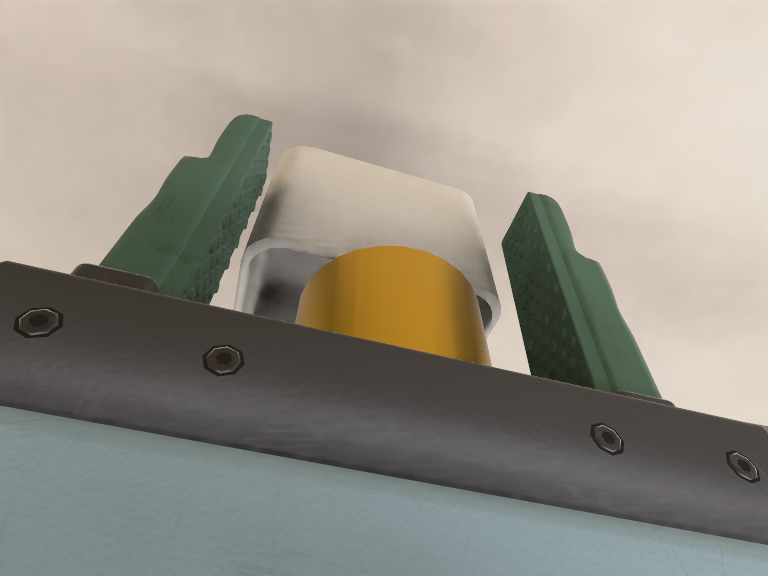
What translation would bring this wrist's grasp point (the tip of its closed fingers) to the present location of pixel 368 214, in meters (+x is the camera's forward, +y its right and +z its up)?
(0.000, -0.008, -0.008)

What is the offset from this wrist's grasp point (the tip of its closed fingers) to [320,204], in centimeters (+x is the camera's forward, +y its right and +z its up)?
(-0.4, -2.2, -0.6)

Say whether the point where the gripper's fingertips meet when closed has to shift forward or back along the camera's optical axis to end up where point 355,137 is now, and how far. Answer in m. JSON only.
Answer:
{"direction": "forward", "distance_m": 0.109}

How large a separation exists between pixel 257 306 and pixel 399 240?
0.272 feet

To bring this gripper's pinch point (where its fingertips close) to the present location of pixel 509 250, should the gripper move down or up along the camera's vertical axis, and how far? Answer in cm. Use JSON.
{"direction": "down", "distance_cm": 1.9}

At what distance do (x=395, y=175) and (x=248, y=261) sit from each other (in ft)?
0.218

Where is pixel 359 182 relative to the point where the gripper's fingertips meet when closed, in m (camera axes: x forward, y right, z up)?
(0.013, -0.011, 0.004)

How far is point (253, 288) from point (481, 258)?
73mm

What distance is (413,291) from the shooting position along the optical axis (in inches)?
4.54

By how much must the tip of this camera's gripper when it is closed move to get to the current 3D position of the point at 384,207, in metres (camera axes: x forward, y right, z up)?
(0.006, -0.003, -0.005)

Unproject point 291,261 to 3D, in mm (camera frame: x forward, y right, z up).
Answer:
(205, -38, 11)

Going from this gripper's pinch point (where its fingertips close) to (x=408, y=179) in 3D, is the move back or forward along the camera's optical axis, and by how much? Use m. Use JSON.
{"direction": "forward", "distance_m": 0.026}

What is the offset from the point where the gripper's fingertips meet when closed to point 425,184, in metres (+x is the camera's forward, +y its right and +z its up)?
(0.027, 0.011, 0.006)

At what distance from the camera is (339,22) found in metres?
0.225

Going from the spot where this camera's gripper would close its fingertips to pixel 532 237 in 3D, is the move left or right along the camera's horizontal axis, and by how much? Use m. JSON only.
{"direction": "right", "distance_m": 0.037}

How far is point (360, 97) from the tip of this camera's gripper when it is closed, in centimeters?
11.6

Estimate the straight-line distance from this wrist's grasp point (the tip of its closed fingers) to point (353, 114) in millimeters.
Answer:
118

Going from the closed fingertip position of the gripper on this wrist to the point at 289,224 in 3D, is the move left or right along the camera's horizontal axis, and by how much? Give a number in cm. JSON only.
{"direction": "left", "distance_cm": 2.9}

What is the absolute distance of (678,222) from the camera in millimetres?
291

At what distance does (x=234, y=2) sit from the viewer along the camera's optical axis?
220 millimetres
